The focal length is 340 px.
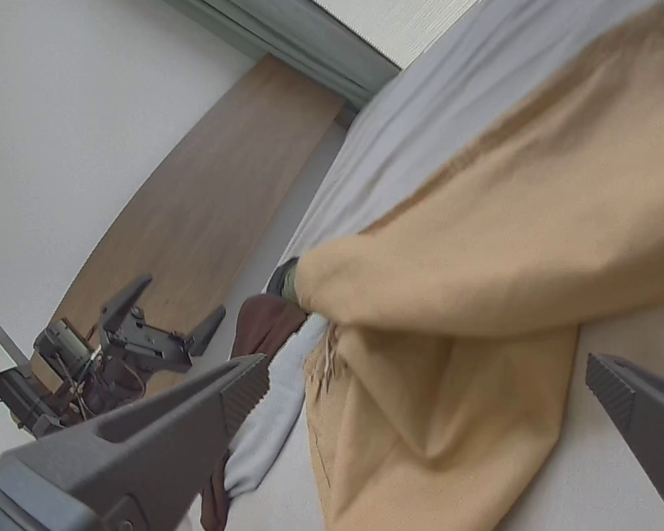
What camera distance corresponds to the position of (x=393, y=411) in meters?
0.178

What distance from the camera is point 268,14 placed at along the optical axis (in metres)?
1.073

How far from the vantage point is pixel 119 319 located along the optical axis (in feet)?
1.103

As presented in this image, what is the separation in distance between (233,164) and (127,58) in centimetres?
62.1

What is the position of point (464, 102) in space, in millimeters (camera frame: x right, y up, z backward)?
(172, 216, -404)

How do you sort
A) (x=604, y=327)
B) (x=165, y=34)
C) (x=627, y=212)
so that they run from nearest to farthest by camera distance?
(x=627, y=212), (x=604, y=327), (x=165, y=34)

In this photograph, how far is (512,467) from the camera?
0.132m

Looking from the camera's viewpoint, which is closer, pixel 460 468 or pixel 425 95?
pixel 460 468

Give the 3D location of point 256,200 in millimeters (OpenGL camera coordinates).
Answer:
(-250, 203, -1133)

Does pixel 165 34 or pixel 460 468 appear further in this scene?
pixel 165 34

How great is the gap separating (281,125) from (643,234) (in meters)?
1.281

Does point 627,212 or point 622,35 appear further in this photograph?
point 622,35

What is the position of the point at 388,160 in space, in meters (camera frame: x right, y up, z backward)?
(0.094, 0.181, -0.577)

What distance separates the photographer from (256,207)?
3.697ft

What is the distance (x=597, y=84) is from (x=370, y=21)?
3.981 feet

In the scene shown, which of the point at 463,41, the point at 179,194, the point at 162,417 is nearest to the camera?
the point at 162,417

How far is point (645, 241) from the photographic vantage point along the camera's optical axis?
0.082 meters

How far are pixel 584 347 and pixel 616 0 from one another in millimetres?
318

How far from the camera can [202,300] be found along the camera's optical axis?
100.5cm

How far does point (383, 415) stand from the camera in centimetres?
19.0

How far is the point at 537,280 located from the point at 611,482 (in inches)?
3.54

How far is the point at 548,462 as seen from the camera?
130 mm

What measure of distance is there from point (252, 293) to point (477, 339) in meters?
0.948
